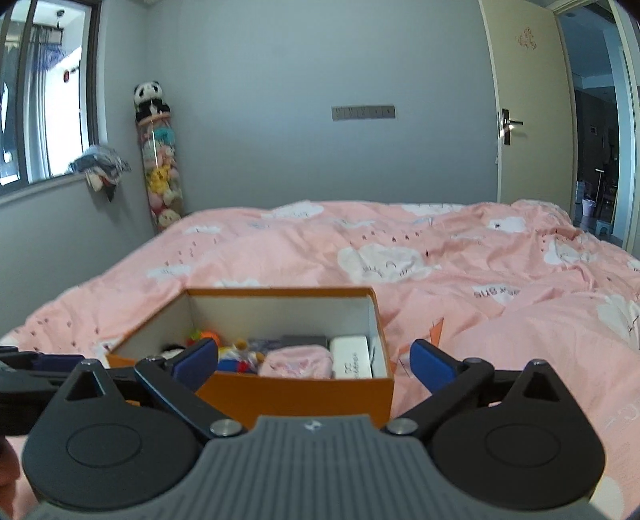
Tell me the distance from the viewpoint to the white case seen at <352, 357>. The distance from the camera to the white case seen at <352, 357> comes out to 0.38 m.
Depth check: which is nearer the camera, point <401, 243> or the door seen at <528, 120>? Between point <401, 243> and the door seen at <528, 120>, the lens is nearest to point <401, 243>.
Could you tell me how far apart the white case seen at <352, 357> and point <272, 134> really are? Going straight from the white case seen at <352, 357> to point <272, 134> covers 1.56 m.
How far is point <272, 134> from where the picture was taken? Point <272, 134> lies at roughly 1.58 m from the camera.
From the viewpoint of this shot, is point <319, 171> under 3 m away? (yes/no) Yes
